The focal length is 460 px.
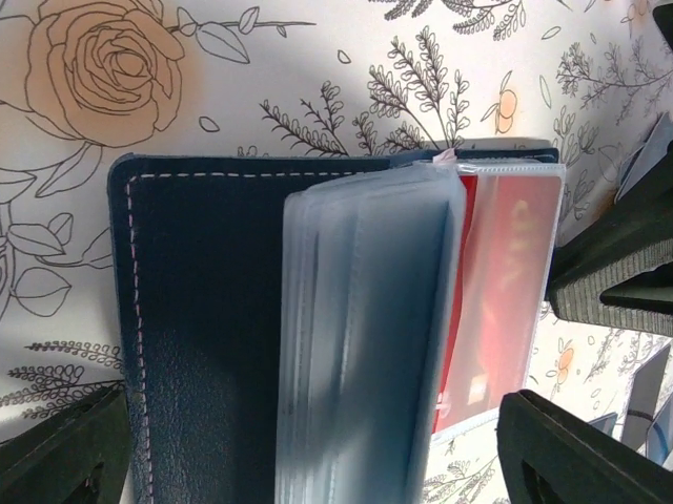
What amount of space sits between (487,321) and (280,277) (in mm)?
82

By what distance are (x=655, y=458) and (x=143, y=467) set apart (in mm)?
443

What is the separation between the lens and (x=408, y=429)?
0.384ft

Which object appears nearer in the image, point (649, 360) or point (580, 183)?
point (580, 183)

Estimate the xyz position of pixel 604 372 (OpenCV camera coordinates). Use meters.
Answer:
(0.152, 0.069, 0.267)

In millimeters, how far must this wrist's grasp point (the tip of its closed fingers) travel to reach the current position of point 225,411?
22

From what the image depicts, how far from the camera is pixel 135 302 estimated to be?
0.284 ft

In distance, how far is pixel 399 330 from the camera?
10.5 centimetres

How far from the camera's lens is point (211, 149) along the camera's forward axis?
0.093 m

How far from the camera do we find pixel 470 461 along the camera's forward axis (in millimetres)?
198

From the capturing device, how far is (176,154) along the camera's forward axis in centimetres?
8.9

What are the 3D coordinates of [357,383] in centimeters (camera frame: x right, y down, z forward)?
(0.4, 3.0, 10.3)

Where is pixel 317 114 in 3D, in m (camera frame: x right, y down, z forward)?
(-0.005, -0.032, 0.107)

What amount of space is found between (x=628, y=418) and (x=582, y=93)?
245 millimetres

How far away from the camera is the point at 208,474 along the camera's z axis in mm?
105

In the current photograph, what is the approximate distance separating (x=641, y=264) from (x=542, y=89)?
0.069 meters

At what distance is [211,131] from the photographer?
0.092 m

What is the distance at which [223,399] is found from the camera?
3.99 inches

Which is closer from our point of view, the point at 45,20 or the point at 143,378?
the point at 45,20

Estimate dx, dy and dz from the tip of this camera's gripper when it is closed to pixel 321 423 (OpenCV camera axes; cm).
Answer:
(0.1, 0.4, 0.6)

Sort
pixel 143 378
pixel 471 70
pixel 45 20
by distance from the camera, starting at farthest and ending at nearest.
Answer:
pixel 471 70 > pixel 143 378 > pixel 45 20

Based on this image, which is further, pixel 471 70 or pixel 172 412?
pixel 471 70

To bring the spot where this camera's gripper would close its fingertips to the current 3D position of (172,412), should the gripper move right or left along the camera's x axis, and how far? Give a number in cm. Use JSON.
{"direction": "left", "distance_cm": 3.1}

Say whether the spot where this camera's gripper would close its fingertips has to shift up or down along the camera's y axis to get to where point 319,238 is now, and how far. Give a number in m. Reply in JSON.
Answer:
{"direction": "up", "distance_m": 0.037}

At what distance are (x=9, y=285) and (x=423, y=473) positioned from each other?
4.26 inches

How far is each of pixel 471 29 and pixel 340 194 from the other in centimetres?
7.8

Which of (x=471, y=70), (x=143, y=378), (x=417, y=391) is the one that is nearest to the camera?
(x=143, y=378)
